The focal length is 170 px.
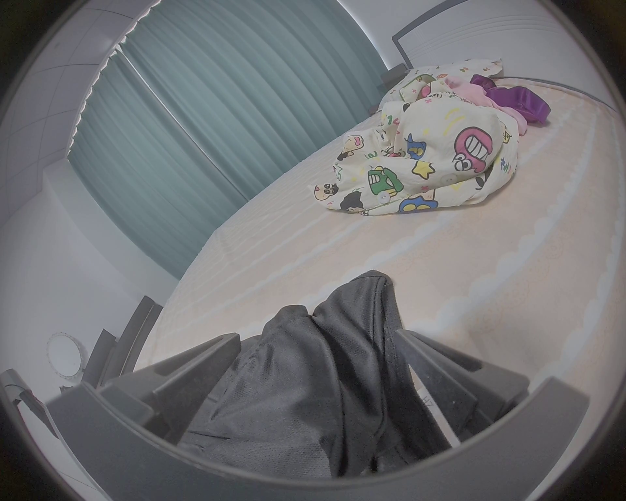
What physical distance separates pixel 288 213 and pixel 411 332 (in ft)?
1.24

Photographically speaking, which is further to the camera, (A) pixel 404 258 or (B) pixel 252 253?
(B) pixel 252 253

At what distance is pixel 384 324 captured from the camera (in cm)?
10.8

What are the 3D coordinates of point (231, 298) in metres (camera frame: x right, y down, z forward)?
(-0.150, 0.087, 0.288)

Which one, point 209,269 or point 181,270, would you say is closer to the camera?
point 209,269

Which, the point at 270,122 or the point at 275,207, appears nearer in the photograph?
the point at 275,207

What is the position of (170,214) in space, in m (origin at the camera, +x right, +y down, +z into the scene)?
(-1.523, -0.391, 1.453)

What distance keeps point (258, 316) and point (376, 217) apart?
0.20 meters

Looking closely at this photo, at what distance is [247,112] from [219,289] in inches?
56.19

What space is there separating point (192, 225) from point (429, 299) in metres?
2.03

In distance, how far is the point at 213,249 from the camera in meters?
0.74

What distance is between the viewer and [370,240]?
184mm

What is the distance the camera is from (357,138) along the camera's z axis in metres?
0.22

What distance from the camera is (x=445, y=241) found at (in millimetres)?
126

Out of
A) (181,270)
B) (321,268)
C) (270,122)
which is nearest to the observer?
(321,268)

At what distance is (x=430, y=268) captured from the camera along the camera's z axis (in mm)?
121

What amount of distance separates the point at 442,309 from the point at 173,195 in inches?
80.30

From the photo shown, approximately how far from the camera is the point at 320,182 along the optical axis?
1.436 feet

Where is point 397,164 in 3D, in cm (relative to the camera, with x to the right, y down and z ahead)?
(9.1, -9.2, 15.8)

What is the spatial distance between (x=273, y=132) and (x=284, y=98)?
294 millimetres

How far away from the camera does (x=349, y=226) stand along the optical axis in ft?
0.74

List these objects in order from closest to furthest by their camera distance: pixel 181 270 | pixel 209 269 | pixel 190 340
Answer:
pixel 190 340 < pixel 209 269 < pixel 181 270

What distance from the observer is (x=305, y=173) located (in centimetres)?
65.6
